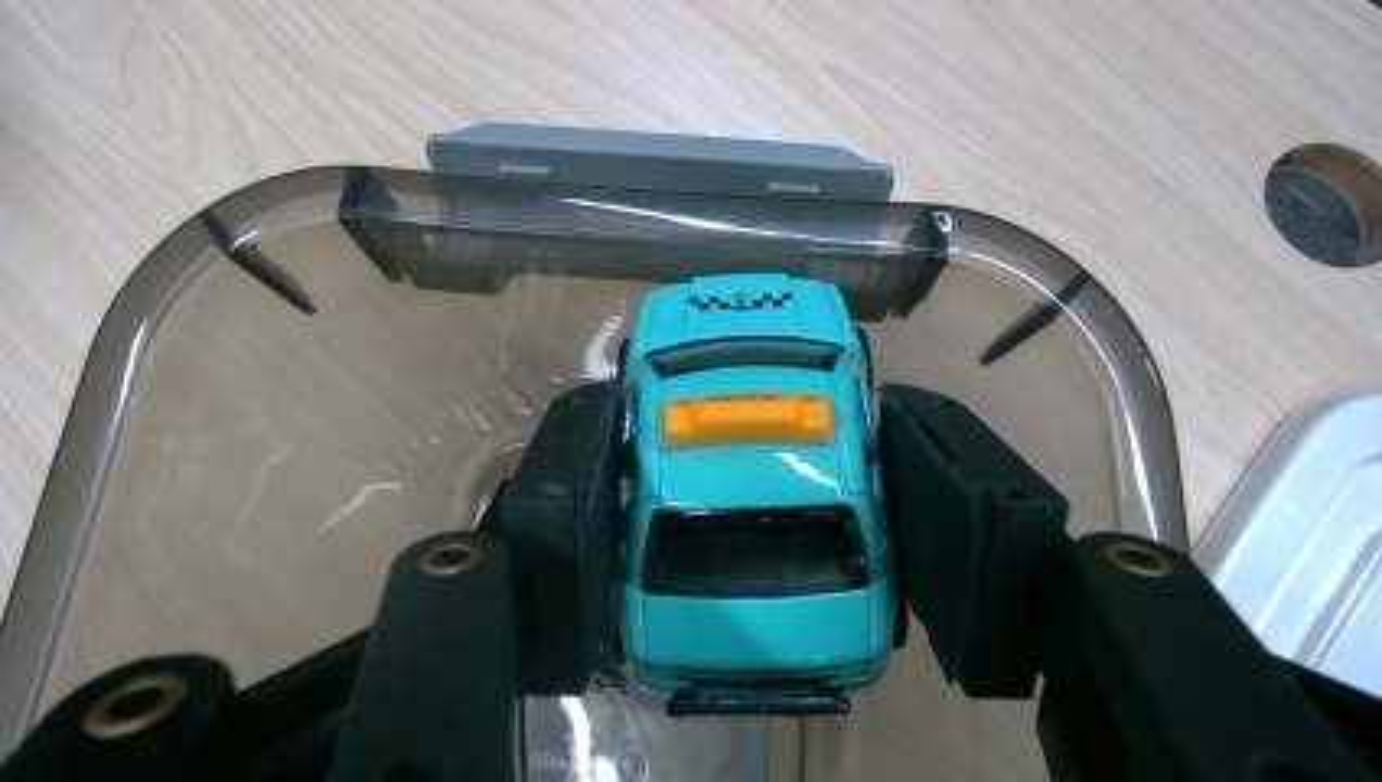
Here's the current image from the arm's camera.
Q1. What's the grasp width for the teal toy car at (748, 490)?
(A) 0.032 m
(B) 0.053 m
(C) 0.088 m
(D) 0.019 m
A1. (A)

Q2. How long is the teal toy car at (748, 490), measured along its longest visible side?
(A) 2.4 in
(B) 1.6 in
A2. (A)

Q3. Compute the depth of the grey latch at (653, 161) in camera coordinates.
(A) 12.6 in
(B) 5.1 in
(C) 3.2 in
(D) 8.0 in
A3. (B)

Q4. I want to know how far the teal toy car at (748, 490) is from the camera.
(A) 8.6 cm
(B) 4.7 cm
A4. (A)

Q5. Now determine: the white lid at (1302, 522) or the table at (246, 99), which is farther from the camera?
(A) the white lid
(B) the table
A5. (B)

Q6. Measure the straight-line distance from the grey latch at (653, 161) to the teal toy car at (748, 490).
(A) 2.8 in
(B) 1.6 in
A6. (A)

